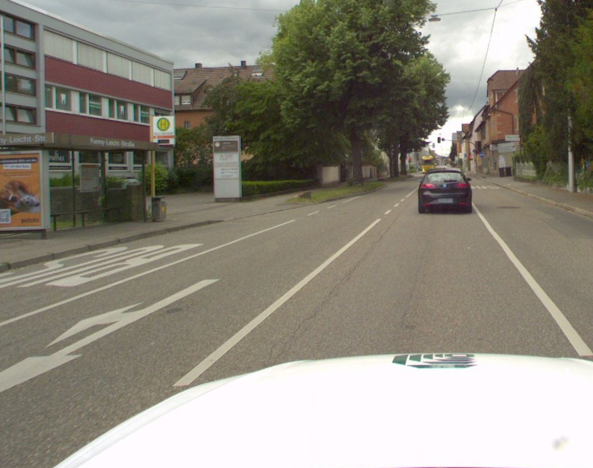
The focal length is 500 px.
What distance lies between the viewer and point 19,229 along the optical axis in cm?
1414

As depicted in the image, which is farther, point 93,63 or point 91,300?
point 93,63

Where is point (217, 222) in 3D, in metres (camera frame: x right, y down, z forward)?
(-2.41, -0.46, 18.03)

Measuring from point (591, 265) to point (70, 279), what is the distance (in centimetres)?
839

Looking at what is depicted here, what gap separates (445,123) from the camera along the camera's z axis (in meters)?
71.3

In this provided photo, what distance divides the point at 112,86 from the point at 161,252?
92.3 ft

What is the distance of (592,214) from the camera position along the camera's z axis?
1237 centimetres

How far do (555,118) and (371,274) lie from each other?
1916 centimetres

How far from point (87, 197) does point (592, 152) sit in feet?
62.4

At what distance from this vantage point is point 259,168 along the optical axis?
1555 inches

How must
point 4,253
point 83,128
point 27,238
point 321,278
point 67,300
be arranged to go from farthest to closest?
point 83,128
point 27,238
point 4,253
point 67,300
point 321,278

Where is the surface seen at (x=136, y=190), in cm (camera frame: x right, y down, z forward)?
(-489, -151, 1809)

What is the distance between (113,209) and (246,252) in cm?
854

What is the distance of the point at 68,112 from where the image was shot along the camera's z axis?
110 ft

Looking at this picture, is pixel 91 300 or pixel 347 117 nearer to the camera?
pixel 91 300

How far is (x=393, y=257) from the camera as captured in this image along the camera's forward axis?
28.0ft

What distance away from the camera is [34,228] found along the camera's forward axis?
1393cm

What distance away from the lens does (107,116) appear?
36.6 m

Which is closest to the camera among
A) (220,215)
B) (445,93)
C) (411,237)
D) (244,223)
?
(411,237)

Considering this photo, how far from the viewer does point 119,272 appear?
32.7ft

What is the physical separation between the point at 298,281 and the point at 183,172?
1487 inches

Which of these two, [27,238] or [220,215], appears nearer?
[27,238]

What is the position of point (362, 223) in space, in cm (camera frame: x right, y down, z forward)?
(191, -27, 1416)
